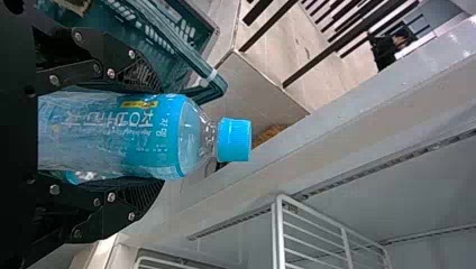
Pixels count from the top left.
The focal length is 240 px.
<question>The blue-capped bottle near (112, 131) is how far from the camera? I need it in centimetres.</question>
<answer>17.1 centimetres</answer>
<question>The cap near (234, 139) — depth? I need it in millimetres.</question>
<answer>185 millimetres</answer>
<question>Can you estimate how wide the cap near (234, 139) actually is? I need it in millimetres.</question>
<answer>26 millimetres</answer>
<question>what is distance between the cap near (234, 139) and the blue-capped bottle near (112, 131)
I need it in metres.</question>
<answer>0.086 metres</answer>
